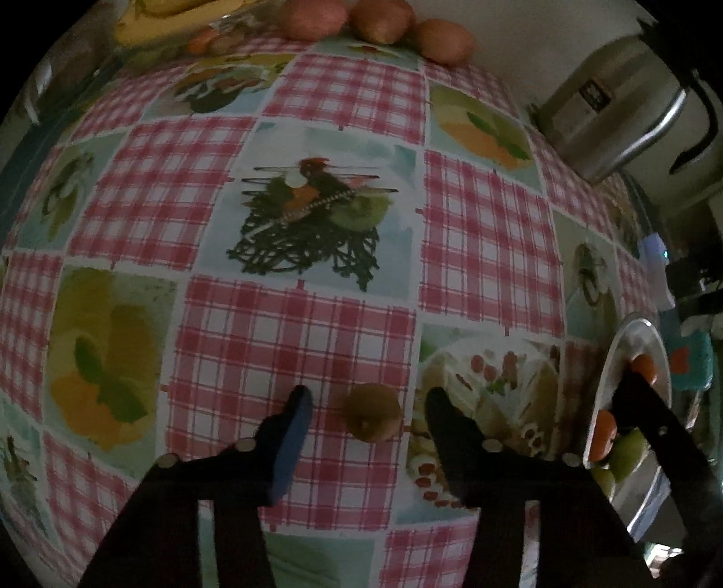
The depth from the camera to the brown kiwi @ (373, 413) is 11.3 cm.
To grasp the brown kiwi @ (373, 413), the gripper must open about 2.6 cm.
